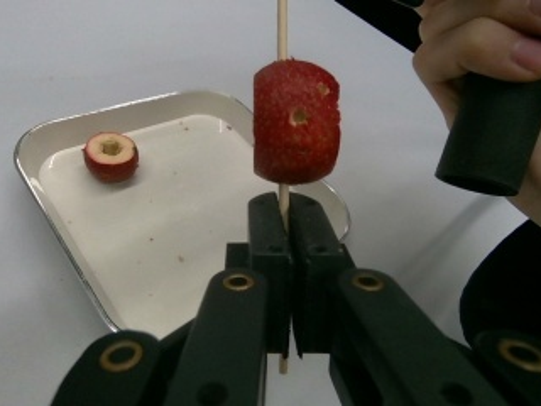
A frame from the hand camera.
pixel x=120, y=68 farther than the metal tray at x=44, y=141 by ... 0.086 m
pixel x=349, y=32 farther than pixel x=88, y=329 by ... 0.321 m
pixel x=462, y=212 farther than pixel x=296, y=159 by ... 0.206 m
pixel x=438, y=137 farther than pixel x=524, y=85 by ... 0.247 m
Euclidean the metal tray at x=44, y=141–pixel x=349, y=32 ... 0.402 m
pixel x=88, y=329 / pixel x=462, y=212 distance ... 0.268 m
est. distance pixel x=438, y=137 to pixel x=120, y=68 ... 0.291 m
